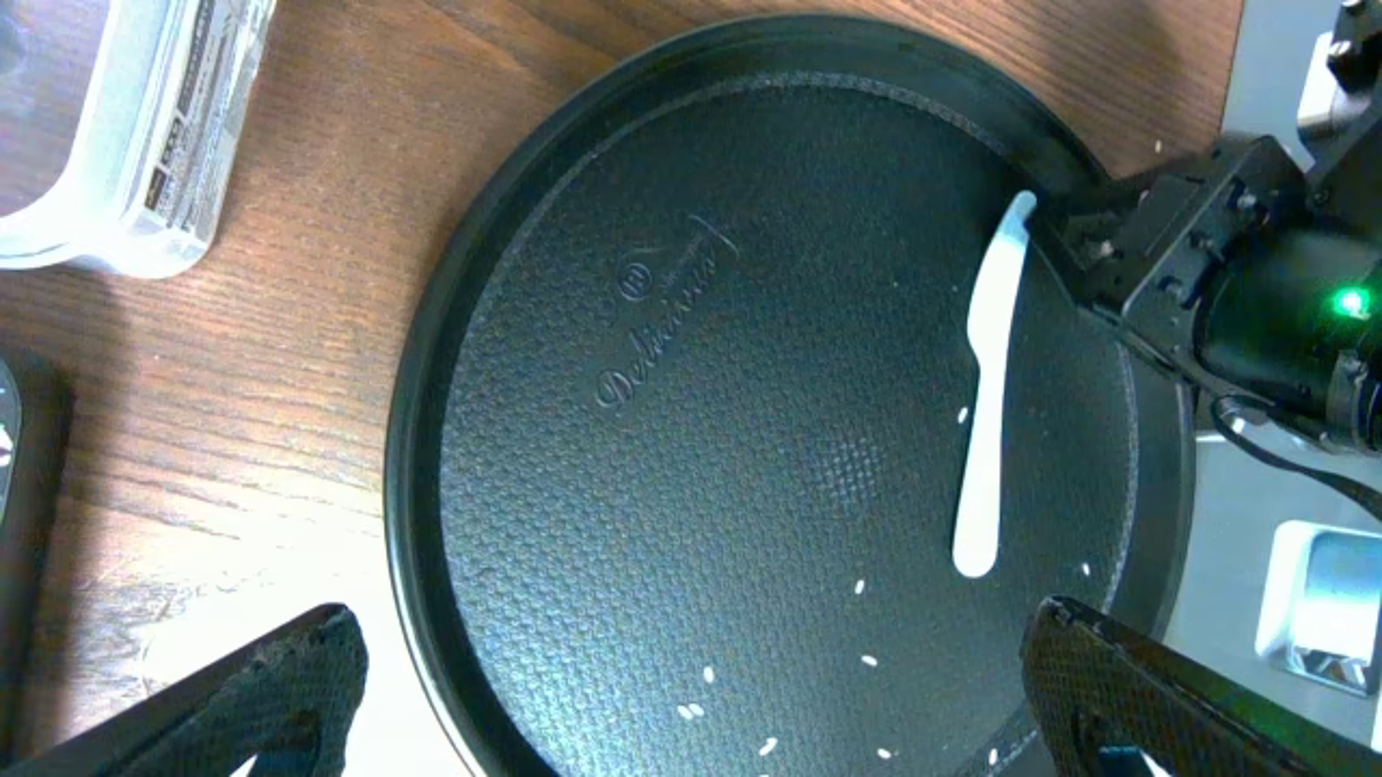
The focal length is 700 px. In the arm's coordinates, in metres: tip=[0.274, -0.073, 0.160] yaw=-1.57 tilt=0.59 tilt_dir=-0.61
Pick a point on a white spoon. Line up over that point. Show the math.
White spoon: at (1000, 270)
Spot straight below the gripper: (527, 490)
Error right in the picture ≈ 0.204 m
Error up in the picture ≈ 0.093 m
Picture right, in the arm's axes = (cos(yaw), sin(yaw)) = (cos(-1.57), sin(-1.57)) = (0.001, -1.000)
Picture up, in the arm's axes = (-sin(yaw), cos(yaw)) = (1.000, 0.001)
Move = error right × picture right + error up × picture up = 0.204 × (0.001, -1.000) + 0.093 × (1.000, 0.001) = (0.093, -0.204) m
Target = tip + move = (0.274, -0.073) + (0.093, -0.204) = (0.367, -0.277) m
Length of the move = √(0.093² + (-0.204)²) = 0.224 m
Lined up to begin with (within 0.02 m)? 0.224 ≥ 0.02, so no
